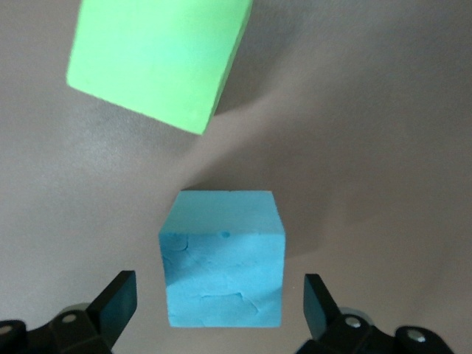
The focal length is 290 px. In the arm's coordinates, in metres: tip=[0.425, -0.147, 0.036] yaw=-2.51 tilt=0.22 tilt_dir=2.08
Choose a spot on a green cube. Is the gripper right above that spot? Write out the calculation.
Green cube: pixel (159, 58)
Going straight down, the gripper lands at: (220, 288)
Offset right in the image ≈ -0.016 m
Offset up in the image ≈ 0.121 m
Image right, in the arm's axes = (cos(yaw), sin(yaw)) = (cos(-2.51), sin(-2.51)) = (-0.807, -0.590)
Image up, in the arm's axes = (-sin(yaw), cos(yaw)) = (0.590, -0.807)
Move = offset right × image right + offset up × image up = -0.016 × (-0.807, -0.590) + 0.121 × (0.590, -0.807) = (0.084, -0.088) m
New position = tip + move = (0.425, -0.147) + (0.084, -0.088) = (0.509, -0.235) m
Distance to move = √(0.084² + (-0.088)²) = 0.122 m
Lined up (within 0.02 m)? 0.122 ≥ 0.02, so no
